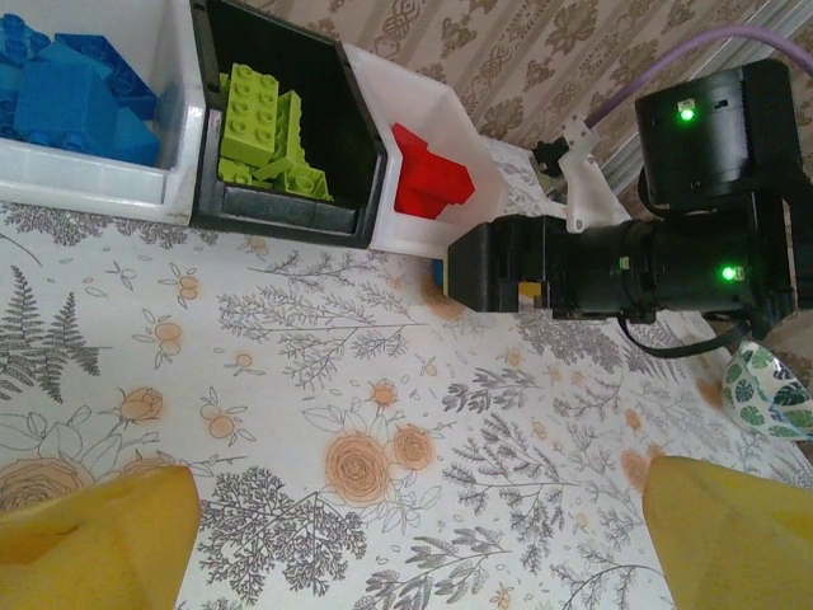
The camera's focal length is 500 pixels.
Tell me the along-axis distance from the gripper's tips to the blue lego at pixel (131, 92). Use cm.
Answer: 29.1 cm
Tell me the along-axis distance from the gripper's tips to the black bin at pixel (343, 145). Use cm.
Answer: 32.1 cm
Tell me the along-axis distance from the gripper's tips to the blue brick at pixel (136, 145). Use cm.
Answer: 22.9 cm
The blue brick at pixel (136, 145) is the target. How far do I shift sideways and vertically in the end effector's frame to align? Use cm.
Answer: left 16.3 cm, up 3.1 cm
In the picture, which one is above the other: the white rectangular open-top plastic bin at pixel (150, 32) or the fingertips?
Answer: the white rectangular open-top plastic bin at pixel (150, 32)
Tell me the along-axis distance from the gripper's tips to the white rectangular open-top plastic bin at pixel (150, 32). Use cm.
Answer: 32.0 cm
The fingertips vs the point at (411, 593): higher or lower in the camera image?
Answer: higher
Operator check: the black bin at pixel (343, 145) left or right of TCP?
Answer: left
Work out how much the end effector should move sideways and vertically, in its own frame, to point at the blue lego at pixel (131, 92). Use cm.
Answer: left 19.2 cm, up 5.7 cm
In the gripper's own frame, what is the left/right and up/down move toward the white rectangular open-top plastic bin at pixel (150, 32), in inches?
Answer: left 7.3 in, up 3.7 in
